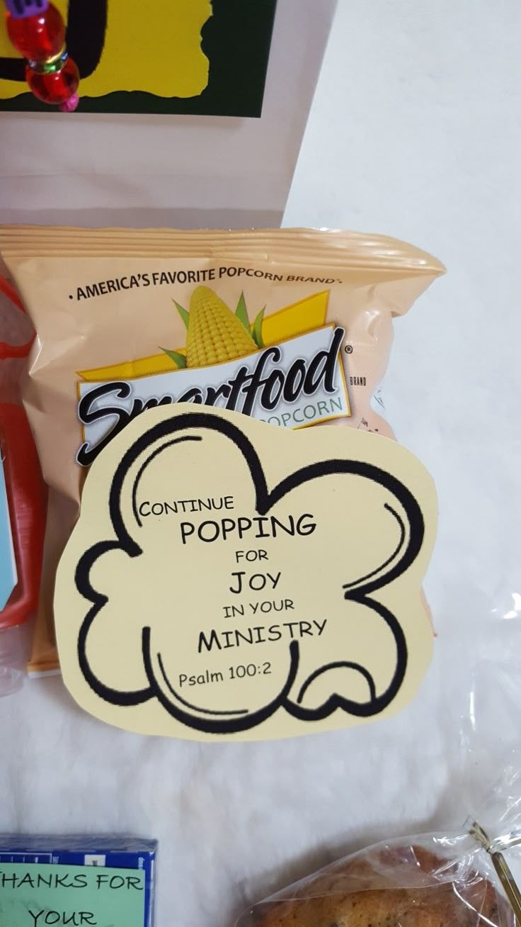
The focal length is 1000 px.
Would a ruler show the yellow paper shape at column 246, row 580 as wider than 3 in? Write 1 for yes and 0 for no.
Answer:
1
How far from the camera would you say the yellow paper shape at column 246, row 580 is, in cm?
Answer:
28.3
